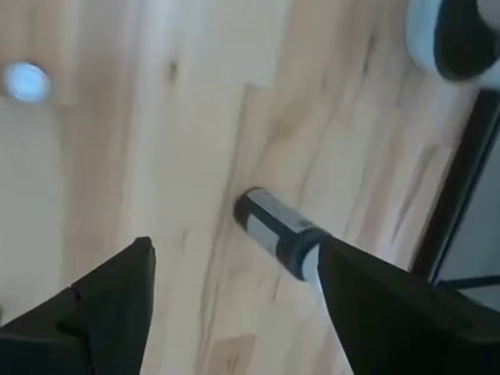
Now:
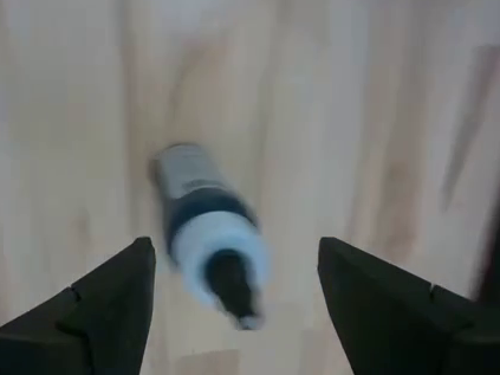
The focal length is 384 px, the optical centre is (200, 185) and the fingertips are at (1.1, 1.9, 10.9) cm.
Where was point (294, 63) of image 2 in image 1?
[331, 142]
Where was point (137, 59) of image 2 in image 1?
[245, 130]
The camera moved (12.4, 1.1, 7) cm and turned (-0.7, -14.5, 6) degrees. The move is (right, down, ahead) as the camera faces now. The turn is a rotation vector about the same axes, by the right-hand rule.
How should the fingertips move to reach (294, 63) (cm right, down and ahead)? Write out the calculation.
In image 1: (331, 142)
Lens distortion: small
With the camera's turn undone = (331, 142) rotated by (0.7, 14.5, -6) degrees = (446, 110)
Parallax in x = 446 - 294 = 152 px
Pixels from centre = 446 - 200 = 246 px
Depth = (focal length * move right - pixels from centre * move ahead) / parallax = (384 * 12.4 - 246 * 7) / 152 = (4761.6 - 1722) / 152 = 3039.6 / 152 = 20.0 cm
Right of the camera = (x - centre x) * depth / focal length = (294 - 200) * 20.0 / 384 = 4.9 cm
Down from the camera = (y - centre y) * depth / focal length = (63 - 185) * 20.0 / 384 = -6.4 cm
Offset = (right, down, depth) - fingertips = (4.9, -6.4, 20.0) - (1.1, 1.9, 10.9) = (3.8, -8.3, 9.1) cm
Is that point where the fingertips would close? no
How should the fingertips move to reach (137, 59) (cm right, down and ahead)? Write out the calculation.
In image 1: (245, 130)
Lens distortion: small
With the camera's turn undone = (245, 130) rotated by (0.7, 14.5, -6) degrees = (342, 112)
Parallax in x = 342 - 137 = 205 px
Pixels from centre = 342 - 200 = 142 px
Depth = (focal length * move right - pixels from centre * move ahead) / parallax = (384 * 12.4 - 142 * 7) / 205 = (4761.6 - 994) / 205 = 3767.6 / 205 = 18.4 cm
Right of the camera = (x - centre x) * depth / focal length = (137 - 200) * 18.4 / 384 = -3.0 cm
Down from the camera = (y - centre y) * depth / focal length = (59 - 185) * 18.4 / 384 = -6.0 cm
Offset = (right, down, depth) - fingertips = (-3.0, -6.0, 18.4) - (1.1, 1.9, 10.9) = (-4.1, -7.9, 7.5) cm
Is that point where the fingertips would close? no
